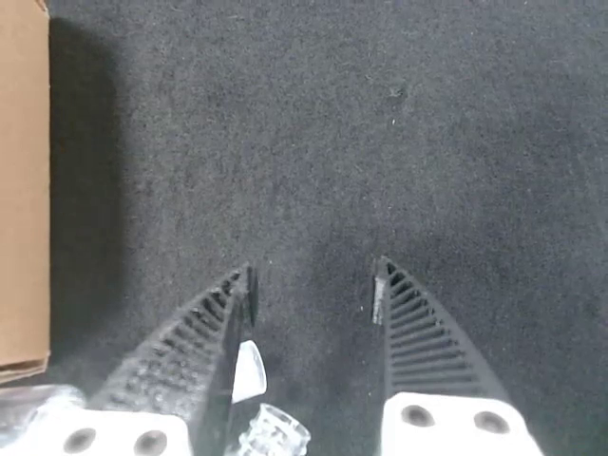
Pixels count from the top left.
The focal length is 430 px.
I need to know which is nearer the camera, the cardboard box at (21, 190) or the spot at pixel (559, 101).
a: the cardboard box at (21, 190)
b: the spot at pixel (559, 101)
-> a: the cardboard box at (21, 190)
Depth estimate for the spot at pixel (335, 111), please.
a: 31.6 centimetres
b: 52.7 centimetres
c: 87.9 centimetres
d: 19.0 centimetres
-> d: 19.0 centimetres
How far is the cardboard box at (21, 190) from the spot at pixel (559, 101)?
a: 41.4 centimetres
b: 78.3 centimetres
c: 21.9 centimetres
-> c: 21.9 centimetres
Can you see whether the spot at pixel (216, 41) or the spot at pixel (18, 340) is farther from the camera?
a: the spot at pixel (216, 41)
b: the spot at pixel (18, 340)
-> a: the spot at pixel (216, 41)
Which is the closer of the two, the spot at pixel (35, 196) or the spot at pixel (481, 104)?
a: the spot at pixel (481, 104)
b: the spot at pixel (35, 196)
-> b: the spot at pixel (35, 196)
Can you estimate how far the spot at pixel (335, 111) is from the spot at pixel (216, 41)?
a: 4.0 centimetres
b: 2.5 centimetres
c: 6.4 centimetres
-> c: 6.4 centimetres
